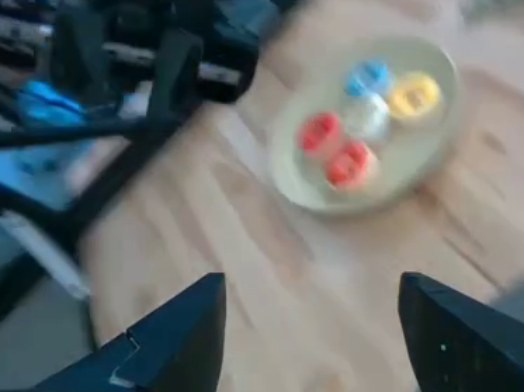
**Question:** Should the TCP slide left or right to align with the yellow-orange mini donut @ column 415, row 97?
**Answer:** right

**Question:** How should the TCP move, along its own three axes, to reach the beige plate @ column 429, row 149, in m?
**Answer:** 0.117 m to the right / 0.026 m down / 0.289 m forward

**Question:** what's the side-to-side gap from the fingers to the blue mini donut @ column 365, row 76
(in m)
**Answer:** 0.074 m to the right

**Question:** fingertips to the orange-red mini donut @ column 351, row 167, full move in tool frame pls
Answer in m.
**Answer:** 0.054 m to the right / 0.045 m down / 0.300 m forward

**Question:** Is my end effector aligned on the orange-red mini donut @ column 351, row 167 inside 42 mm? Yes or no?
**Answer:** no

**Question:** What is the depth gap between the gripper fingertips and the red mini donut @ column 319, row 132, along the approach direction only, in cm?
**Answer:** roughly 34.7 cm

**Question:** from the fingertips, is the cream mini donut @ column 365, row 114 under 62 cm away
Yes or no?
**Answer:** yes

